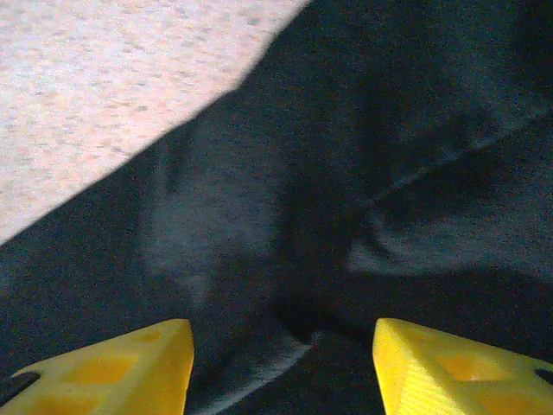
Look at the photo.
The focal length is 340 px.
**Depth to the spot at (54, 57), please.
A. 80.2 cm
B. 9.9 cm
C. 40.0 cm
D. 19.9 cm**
D.

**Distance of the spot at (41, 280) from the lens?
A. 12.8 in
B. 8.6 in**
B.

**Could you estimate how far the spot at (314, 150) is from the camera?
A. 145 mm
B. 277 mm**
A.

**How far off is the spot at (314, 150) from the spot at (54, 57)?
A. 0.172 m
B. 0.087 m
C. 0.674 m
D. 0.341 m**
A.

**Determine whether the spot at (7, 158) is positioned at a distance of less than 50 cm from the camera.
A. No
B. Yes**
B.

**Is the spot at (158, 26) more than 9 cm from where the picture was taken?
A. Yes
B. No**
A.

